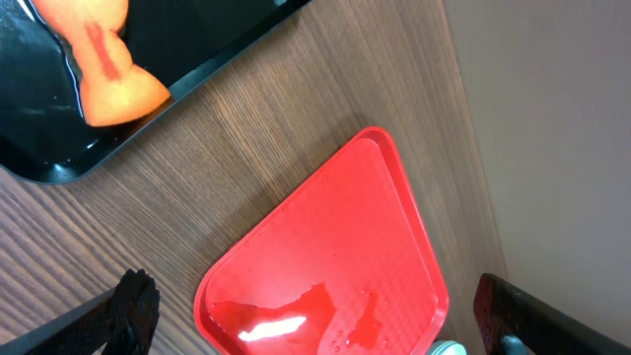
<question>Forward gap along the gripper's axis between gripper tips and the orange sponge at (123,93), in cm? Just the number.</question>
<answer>13.5</answer>
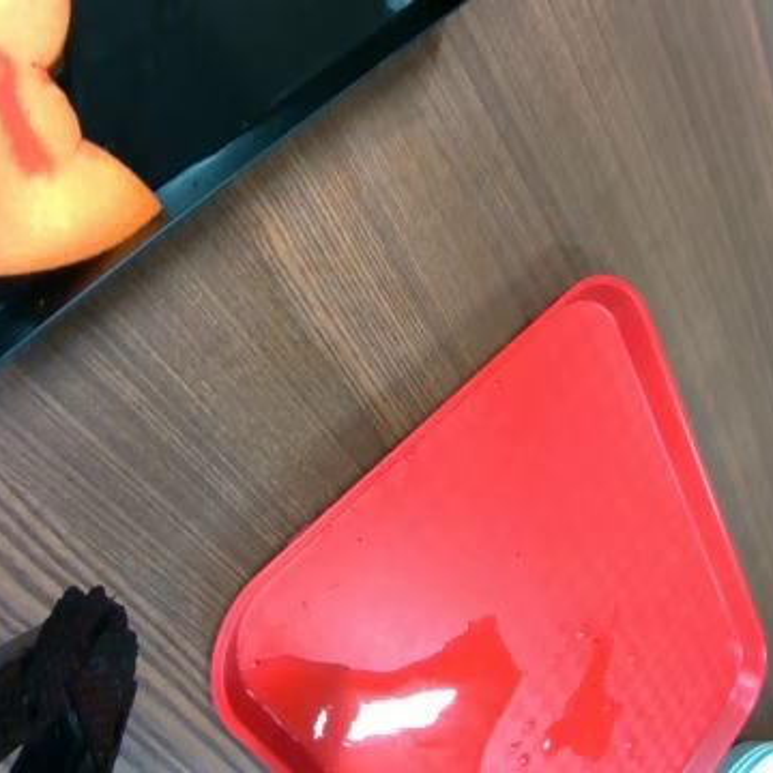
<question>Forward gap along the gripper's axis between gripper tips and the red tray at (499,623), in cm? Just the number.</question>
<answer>21.9</answer>
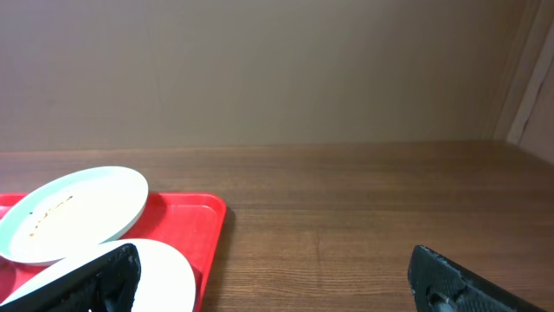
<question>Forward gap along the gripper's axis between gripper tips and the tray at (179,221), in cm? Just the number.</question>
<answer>24.7</answer>
